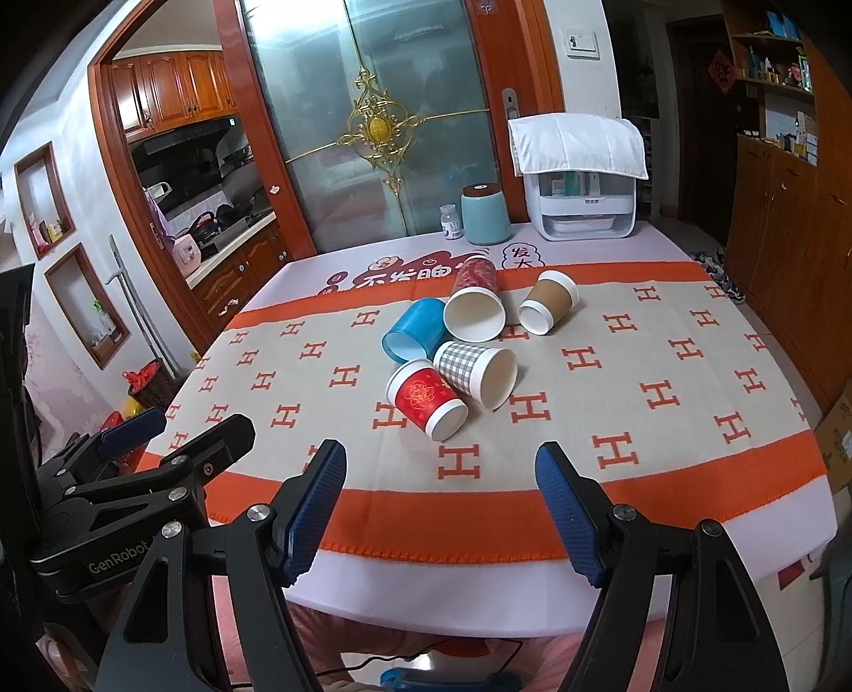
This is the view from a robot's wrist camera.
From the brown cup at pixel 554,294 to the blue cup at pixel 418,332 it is 21.2 cm.
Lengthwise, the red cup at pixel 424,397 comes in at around 10.1 cm.
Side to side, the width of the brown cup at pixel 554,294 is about 6.2 cm.
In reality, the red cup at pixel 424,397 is 6.0 cm wide.
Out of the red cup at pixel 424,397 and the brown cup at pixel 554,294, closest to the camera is the red cup.
